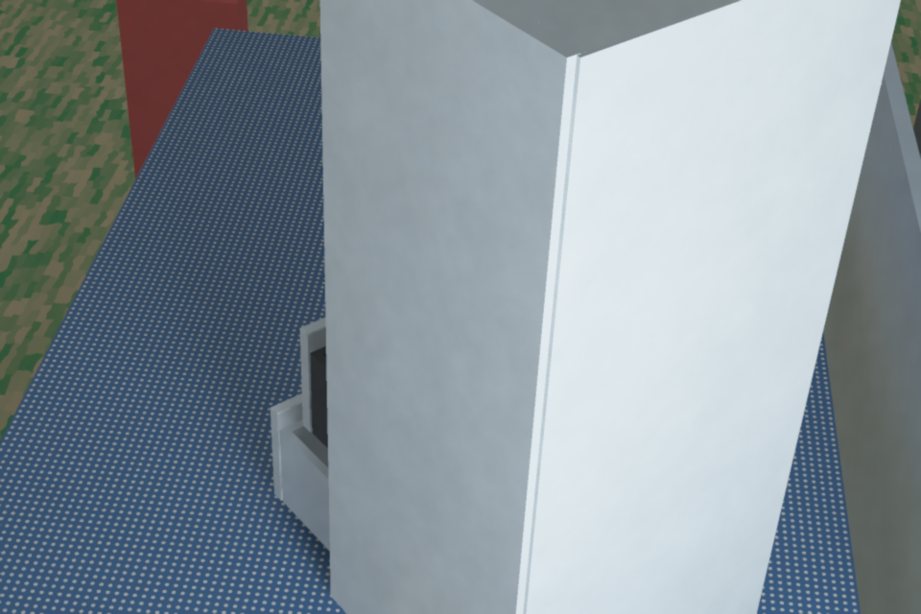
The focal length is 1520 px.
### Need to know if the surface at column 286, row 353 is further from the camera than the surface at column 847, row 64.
yes

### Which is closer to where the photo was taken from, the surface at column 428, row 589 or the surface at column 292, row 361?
the surface at column 428, row 589

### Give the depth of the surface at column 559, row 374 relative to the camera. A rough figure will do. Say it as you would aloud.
three feet

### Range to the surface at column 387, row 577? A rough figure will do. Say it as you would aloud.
four feet

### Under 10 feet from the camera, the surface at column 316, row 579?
yes

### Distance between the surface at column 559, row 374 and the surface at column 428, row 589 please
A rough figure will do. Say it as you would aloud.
one foot

